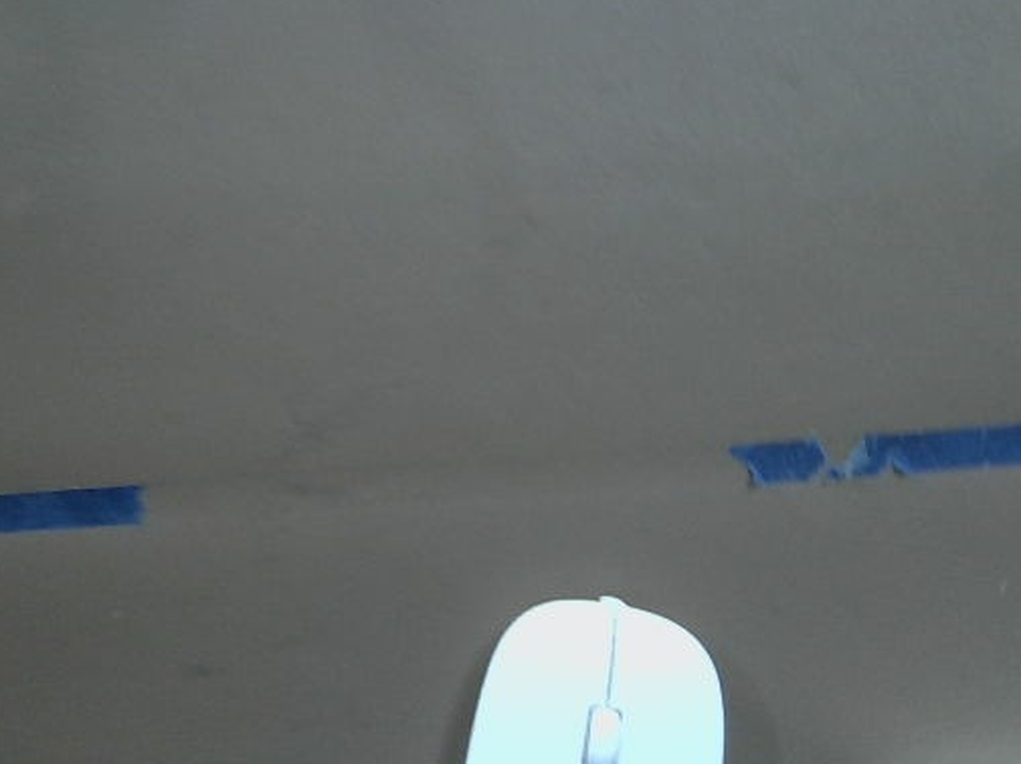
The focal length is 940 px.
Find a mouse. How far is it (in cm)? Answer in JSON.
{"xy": [595, 682], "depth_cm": 21.5}
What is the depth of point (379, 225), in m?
0.226
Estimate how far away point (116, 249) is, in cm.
23.0
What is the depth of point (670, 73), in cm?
21.9
